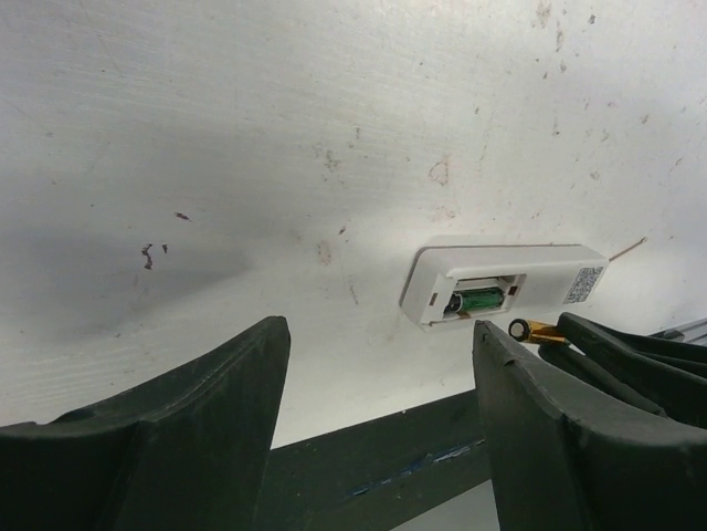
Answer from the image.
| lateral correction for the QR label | right |
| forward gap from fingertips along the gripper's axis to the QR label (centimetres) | 10 |
